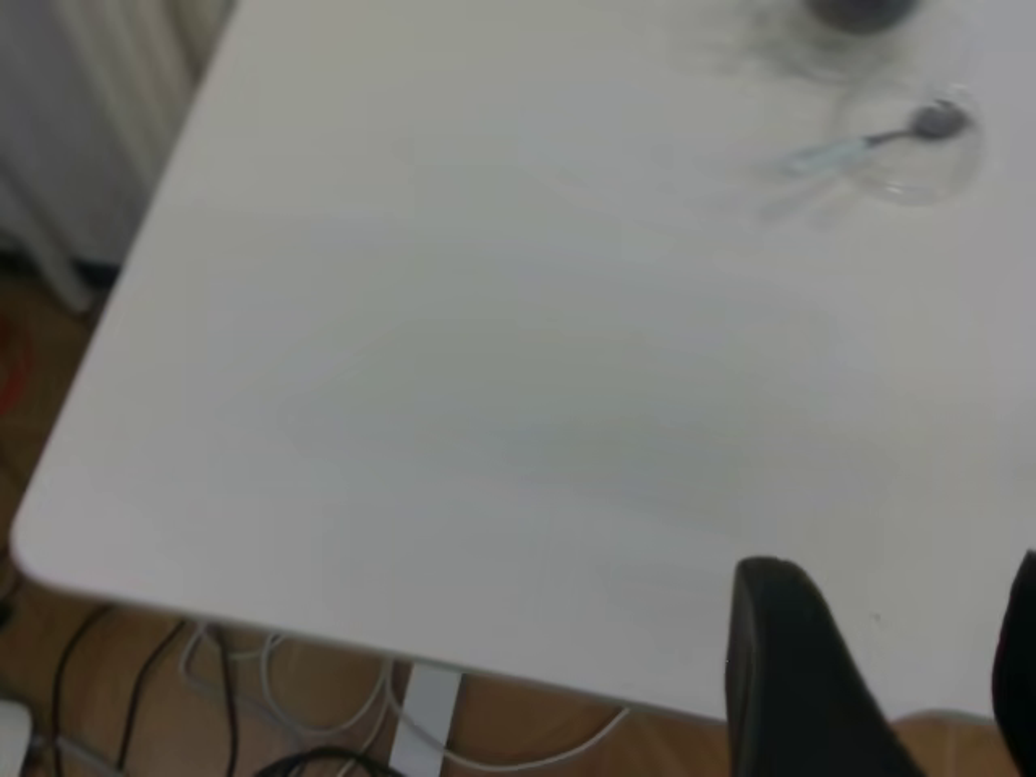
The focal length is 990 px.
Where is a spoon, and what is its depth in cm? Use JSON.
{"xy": [936, 122], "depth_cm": 59.0}
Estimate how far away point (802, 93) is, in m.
0.603
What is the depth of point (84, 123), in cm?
106.7
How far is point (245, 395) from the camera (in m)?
0.525
